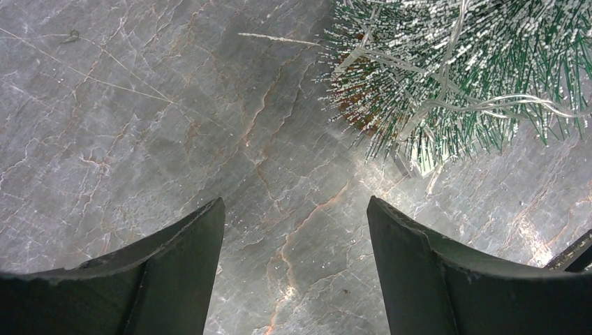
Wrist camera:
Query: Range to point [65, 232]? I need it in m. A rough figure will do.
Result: roughly 0.22 m
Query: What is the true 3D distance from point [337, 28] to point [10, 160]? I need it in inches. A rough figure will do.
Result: roughly 10 in
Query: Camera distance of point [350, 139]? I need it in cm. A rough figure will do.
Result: roughly 26 cm
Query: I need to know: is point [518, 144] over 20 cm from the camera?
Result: yes
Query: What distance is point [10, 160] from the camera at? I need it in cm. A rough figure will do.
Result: roughly 21 cm
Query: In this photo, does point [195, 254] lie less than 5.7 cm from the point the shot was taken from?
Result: no
